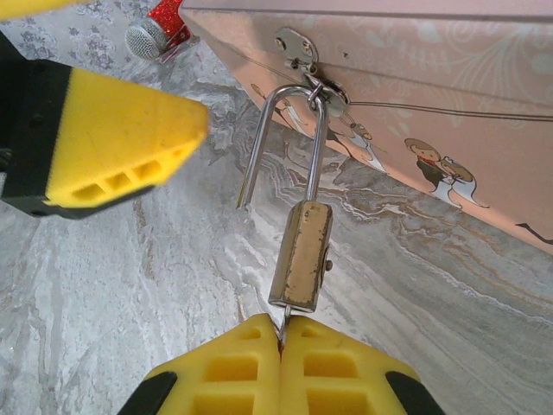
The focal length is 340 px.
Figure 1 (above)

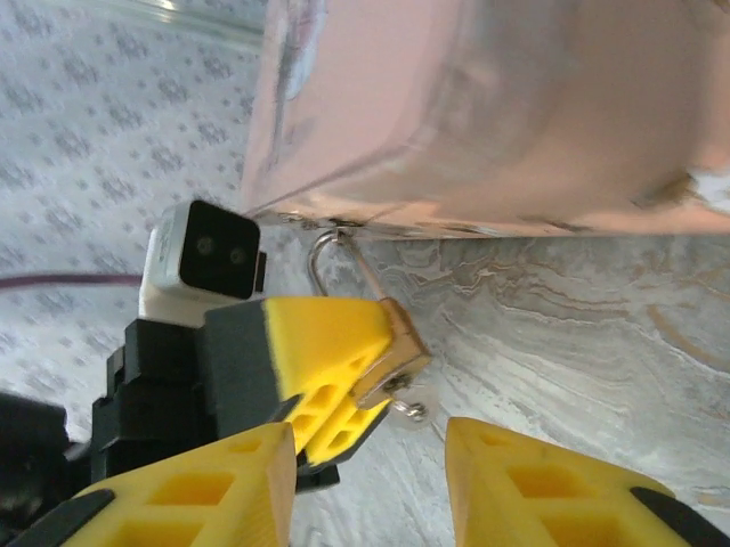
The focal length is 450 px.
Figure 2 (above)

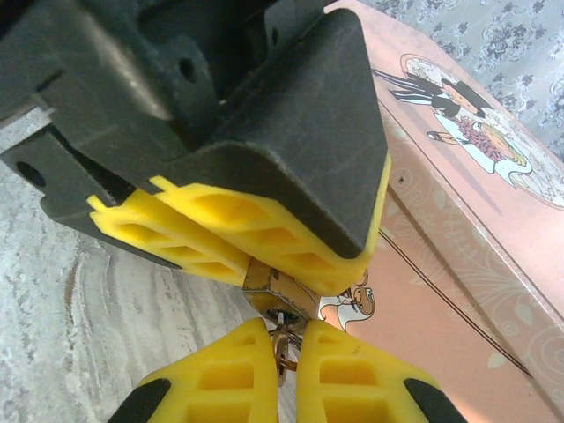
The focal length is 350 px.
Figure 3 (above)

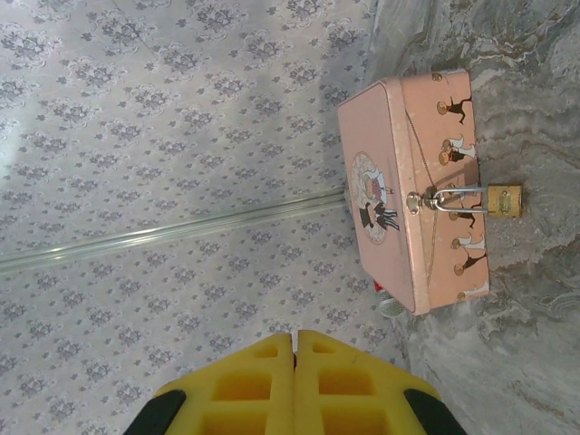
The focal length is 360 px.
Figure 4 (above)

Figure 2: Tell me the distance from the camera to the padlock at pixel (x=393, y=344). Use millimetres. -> ~143 mm.
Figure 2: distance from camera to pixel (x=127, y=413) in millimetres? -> ~146 mm.
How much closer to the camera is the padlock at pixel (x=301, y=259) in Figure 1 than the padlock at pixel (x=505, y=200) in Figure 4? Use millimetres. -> 218 mm.
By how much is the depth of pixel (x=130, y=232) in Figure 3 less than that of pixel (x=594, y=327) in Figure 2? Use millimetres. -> 69 mm.
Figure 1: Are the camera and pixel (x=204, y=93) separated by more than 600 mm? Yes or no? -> No.
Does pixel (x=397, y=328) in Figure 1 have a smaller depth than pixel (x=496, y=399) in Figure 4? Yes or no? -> Yes.
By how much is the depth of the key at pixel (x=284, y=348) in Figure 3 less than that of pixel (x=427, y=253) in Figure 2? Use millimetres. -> 163 mm.
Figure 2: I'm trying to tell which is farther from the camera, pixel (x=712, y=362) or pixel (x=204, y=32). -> Pixel (x=204, y=32).
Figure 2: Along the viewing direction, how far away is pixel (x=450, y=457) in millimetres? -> ~90 mm.
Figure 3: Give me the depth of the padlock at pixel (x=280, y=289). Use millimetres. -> ~81 mm.
